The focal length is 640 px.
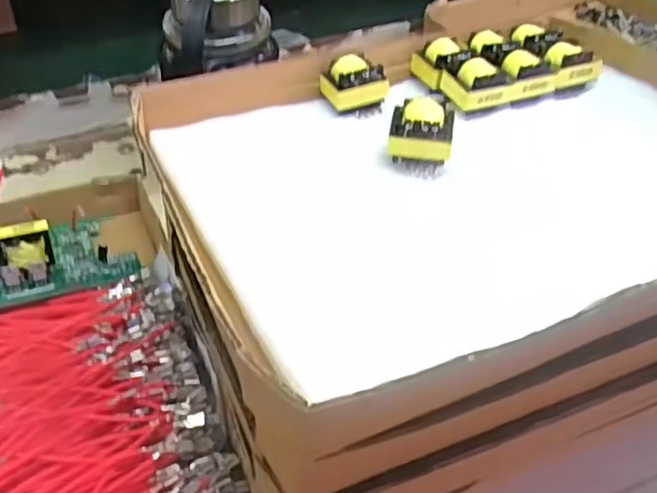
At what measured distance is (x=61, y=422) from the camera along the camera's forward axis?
0.324m

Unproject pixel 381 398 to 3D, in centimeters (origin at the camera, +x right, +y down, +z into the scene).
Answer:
(1.8, 5.0, 21.6)

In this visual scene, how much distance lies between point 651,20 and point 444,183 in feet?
1.435

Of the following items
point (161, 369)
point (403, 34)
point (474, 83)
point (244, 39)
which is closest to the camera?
point (161, 369)

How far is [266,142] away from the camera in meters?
0.376

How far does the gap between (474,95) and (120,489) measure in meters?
0.289

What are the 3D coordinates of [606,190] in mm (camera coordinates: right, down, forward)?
(141, -29, 337)

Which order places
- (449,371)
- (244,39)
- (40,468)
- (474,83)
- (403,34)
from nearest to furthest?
(449,371) < (40,468) < (474,83) < (244,39) < (403,34)

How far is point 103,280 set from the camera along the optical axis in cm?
41.3

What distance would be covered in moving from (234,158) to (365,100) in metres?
0.088

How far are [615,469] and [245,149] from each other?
263mm

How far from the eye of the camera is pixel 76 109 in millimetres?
555

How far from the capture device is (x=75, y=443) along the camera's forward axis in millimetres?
320

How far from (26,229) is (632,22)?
0.579 m

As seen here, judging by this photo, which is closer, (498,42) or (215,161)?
(215,161)

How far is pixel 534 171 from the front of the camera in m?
0.350

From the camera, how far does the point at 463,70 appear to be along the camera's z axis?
0.392m

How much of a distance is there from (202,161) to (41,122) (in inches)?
10.66

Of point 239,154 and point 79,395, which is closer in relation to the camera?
point 79,395

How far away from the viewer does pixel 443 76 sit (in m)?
0.401

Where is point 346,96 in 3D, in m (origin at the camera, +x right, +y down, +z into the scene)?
(0.010, -0.090, 0.384)

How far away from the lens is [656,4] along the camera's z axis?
654 millimetres

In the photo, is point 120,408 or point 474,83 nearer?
point 120,408
